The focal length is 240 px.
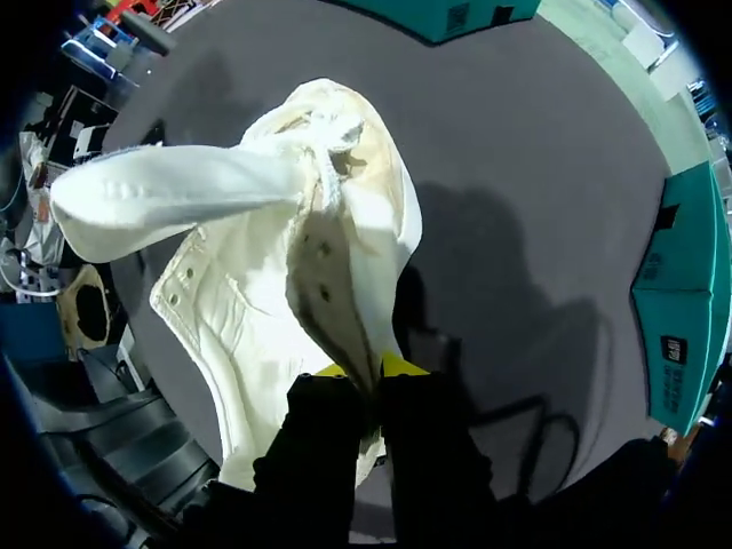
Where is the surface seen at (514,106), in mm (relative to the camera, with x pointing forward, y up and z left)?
(194, 174, -159)

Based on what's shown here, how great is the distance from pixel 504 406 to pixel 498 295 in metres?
0.118

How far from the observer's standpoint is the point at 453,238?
0.198m

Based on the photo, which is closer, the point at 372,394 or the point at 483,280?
the point at 372,394

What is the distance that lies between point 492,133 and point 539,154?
0.057 meters

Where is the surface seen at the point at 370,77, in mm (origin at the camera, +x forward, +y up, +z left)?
(212, 206, 1)

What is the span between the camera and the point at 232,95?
0.232 meters

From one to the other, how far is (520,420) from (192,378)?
1.286 ft

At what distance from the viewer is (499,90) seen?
0.643 ft

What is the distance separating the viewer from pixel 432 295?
0.652ft

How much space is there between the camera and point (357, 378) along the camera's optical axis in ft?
0.288

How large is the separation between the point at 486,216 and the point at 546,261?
0.248 feet

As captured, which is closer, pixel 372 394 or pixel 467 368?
pixel 372 394

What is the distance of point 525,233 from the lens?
0.191 metres

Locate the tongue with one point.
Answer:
(173,184)

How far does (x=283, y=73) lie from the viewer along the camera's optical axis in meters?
0.224

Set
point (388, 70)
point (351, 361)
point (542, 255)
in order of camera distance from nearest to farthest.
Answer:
1. point (351, 361)
2. point (542, 255)
3. point (388, 70)

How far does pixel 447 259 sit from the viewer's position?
19.9 cm
